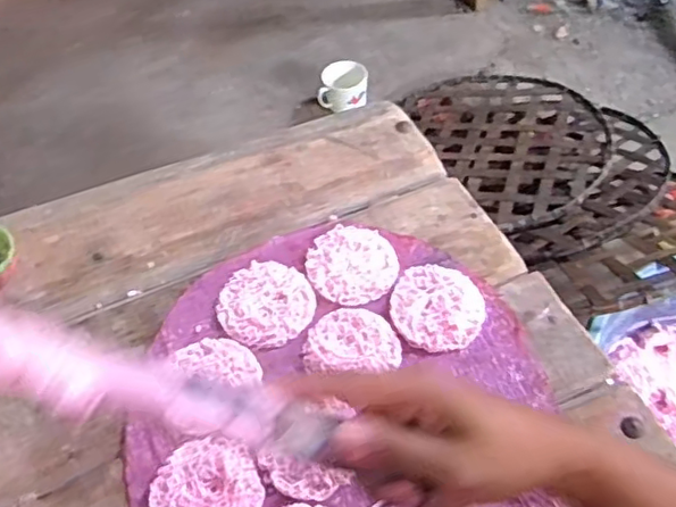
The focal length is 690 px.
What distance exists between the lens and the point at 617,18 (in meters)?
1.350

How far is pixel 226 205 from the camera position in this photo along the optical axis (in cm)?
67.2

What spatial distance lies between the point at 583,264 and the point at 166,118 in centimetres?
77.9

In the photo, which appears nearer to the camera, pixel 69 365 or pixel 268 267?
pixel 69 365

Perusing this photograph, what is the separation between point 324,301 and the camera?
0.600m

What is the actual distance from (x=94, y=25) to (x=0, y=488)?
3.485ft

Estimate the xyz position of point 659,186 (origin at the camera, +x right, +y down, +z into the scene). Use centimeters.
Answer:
(43.3, -8.9, 91.5)

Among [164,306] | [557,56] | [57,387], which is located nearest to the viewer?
[57,387]

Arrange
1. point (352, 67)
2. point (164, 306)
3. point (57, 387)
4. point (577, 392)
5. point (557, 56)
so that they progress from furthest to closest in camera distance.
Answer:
point (557, 56) > point (352, 67) > point (164, 306) > point (577, 392) > point (57, 387)

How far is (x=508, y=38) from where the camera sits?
53.44 inches

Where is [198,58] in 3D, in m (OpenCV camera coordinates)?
(-0.275, -0.383, 1.366)

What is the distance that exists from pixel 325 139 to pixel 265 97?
0.570m

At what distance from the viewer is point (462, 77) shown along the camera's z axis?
1209 millimetres

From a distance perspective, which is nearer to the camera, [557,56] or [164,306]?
[164,306]

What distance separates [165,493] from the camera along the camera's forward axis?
0.502 meters

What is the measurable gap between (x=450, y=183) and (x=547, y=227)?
0.953ft

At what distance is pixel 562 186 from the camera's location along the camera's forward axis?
96.5 centimetres

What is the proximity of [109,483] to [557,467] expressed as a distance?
0.339 meters

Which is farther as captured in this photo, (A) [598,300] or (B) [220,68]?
(B) [220,68]

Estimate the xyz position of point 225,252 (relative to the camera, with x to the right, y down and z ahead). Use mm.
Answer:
(-105, -1, 651)

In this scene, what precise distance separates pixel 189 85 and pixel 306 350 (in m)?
0.870

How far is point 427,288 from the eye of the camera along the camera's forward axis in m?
0.602

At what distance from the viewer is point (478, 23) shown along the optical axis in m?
1.358
